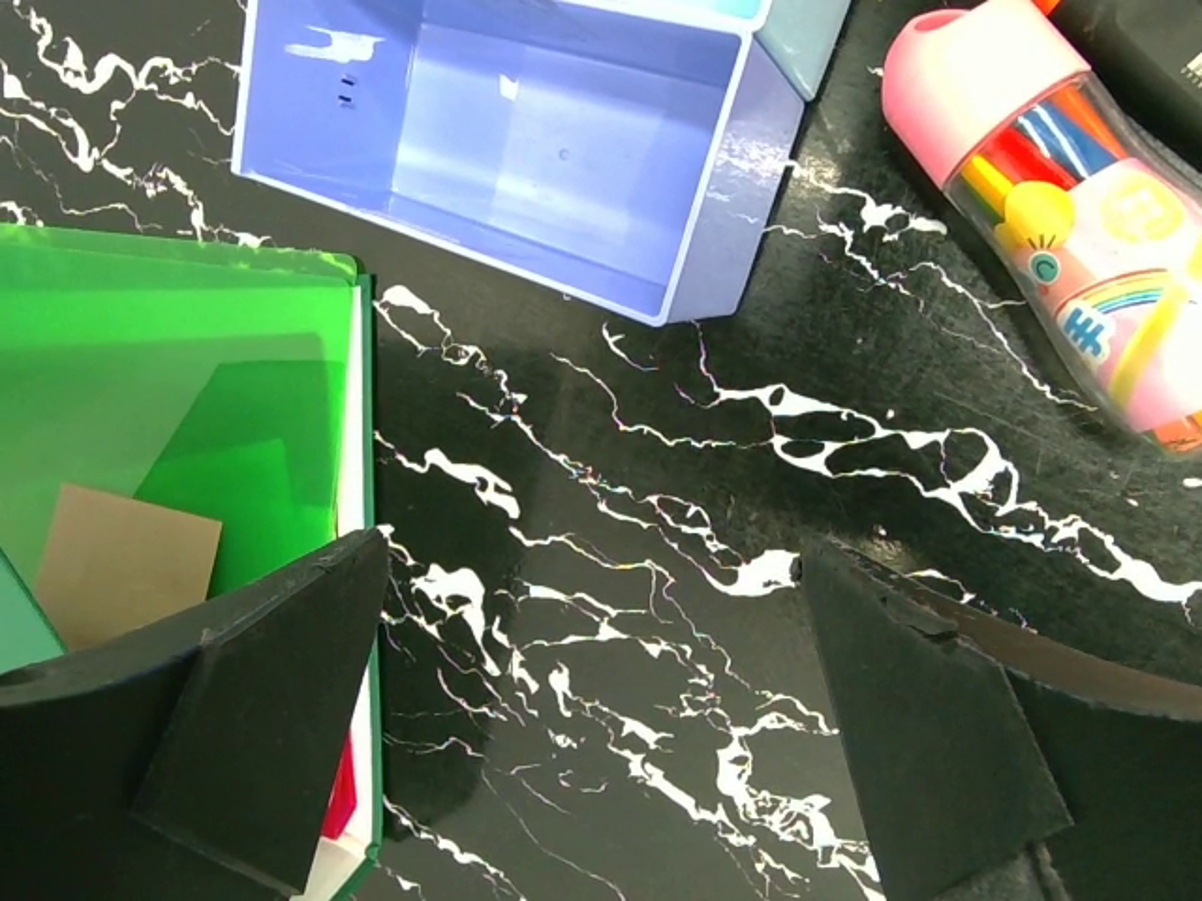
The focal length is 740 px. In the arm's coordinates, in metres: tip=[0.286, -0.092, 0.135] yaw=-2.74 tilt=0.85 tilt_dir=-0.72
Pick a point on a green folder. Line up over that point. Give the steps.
Green folder: at (190, 376)
Going straight down, the gripper lands at: (753, 474)
Error right in the image ≈ -0.294 m
Error up in the image ≈ 0.031 m
Image right, in the arm's axes = (cos(yaw), sin(yaw)) = (cos(-2.74), sin(-2.74)) = (-0.920, -0.391)
Image up, in the arm's axes = (-sin(yaw), cos(yaw)) = (0.391, -0.920)
Move = error right × image right + error up × image up = -0.294 × (-0.920, -0.391) + 0.031 × (0.391, -0.920) = (0.283, 0.086) m
Target = tip + move = (0.286, -0.092) + (0.283, 0.086) = (0.569, -0.006) m
Length of the move = √(0.283² + 0.086²) = 0.296 m
Lined up to begin with (within 0.02 m)? 0.296 ≥ 0.02, so no
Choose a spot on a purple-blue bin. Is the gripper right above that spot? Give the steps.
Purple-blue bin: at (590, 151)
Going straight down, the gripper lands at: (753, 474)
Error right in the image ≈ -0.063 m
Error up in the image ≈ 0.116 m
Image right, in the arm's axes = (cos(yaw), sin(yaw)) = (cos(-2.74), sin(-2.74)) = (-0.920, -0.391)
Image up, in the arm's axes = (-sin(yaw), cos(yaw)) = (0.391, -0.920)
Move = error right × image right + error up × image up = -0.063 × (-0.920, -0.391) + 0.116 × (0.391, -0.920) = (0.103, -0.082) m
Target = tip + move = (0.286, -0.092) + (0.103, -0.082) = (0.389, -0.174) m
Length of the move = √(0.103² + (-0.082)²) = 0.132 m
Lined up (within 0.02 m)? 0.132 ≥ 0.02, so no
